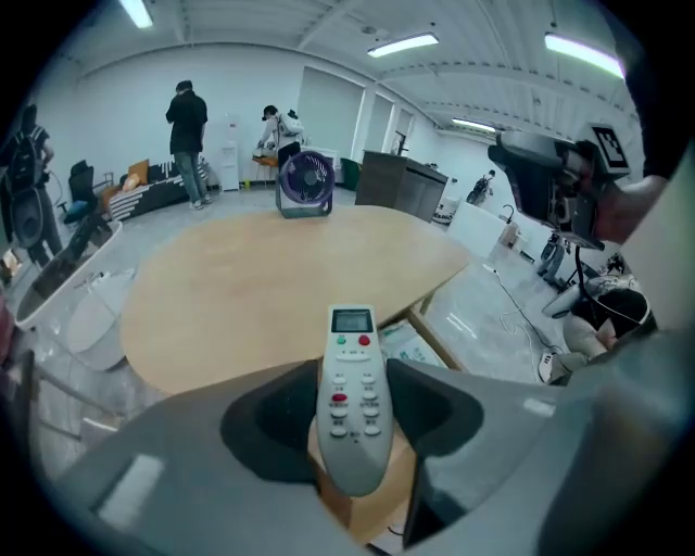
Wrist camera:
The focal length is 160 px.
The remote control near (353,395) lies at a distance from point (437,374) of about 0.05 m.
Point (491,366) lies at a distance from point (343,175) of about 4.11 m.
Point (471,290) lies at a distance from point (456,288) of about 0.18 m.
